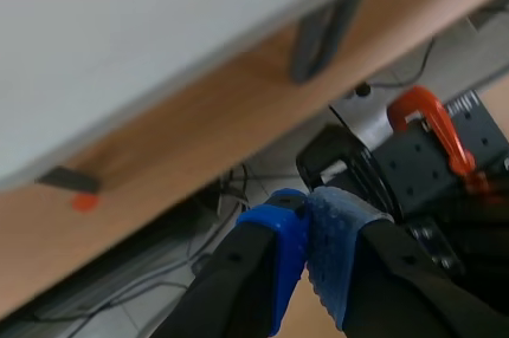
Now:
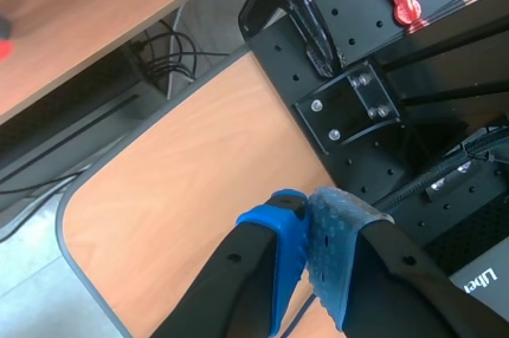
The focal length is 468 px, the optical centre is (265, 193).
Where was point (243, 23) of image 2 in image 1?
[301, 164]
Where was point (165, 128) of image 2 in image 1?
hidden
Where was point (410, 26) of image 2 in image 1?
[465, 176]
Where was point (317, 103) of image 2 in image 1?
hidden
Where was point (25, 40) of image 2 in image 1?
[110, 194]
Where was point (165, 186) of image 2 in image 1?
hidden
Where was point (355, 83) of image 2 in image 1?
[417, 233]
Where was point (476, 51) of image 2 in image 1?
out of view
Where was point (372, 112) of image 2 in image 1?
[434, 261]
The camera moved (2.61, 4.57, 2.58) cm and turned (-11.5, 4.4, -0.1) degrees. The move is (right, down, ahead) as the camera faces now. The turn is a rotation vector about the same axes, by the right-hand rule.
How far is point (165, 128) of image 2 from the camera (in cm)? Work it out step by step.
Match in image 1: hidden, so can't triangulate
Depth by eye ≈ 41.0 cm
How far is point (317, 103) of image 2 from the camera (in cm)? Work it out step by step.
Match in image 1: hidden, so can't triangulate
Depth by eye ≈ 40.7 cm
